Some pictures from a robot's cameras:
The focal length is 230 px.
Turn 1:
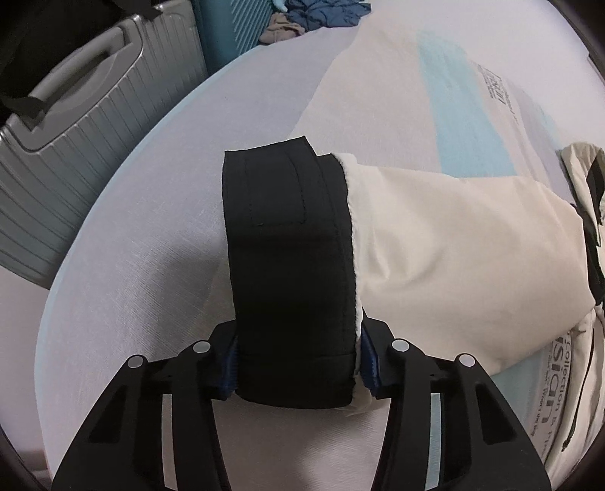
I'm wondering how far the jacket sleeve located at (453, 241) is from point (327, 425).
15.8 cm.
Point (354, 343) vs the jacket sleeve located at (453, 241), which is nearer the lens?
Point (354, 343).
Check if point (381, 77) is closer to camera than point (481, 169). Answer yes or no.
No.
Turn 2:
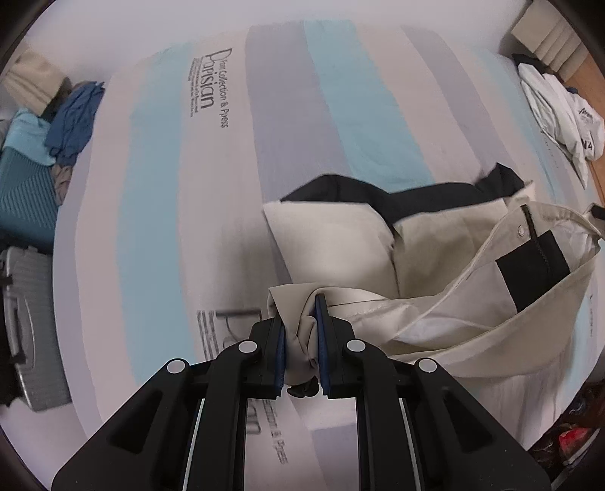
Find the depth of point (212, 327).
26.6 cm.
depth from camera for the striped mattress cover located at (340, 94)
33.8 cm.
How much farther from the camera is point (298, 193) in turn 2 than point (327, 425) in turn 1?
18.0 cm.
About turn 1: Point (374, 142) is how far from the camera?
20.4 cm.
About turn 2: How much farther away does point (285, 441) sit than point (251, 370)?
15.1 cm.
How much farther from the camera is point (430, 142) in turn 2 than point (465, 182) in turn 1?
13.4 cm.
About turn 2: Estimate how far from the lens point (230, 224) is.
29.8 cm.
